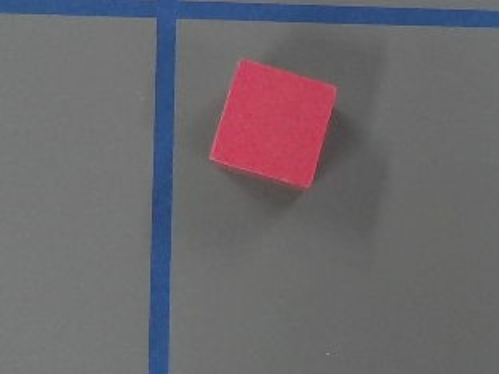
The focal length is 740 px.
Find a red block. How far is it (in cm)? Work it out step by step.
Position in the image: (275, 119)
Edge pixels: (259, 175), (288, 72)
Apparent span = sqrt((288 - 259)**2 + (175 - 72)**2) = 107 px
Physical span ~ 5.1 cm
Distance from the camera = focal length * physical span / apparent span = 740 * 5.1 / 107 = 35.3 cm
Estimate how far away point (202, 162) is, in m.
0.396
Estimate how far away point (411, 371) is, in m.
0.400
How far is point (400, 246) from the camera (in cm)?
40.5
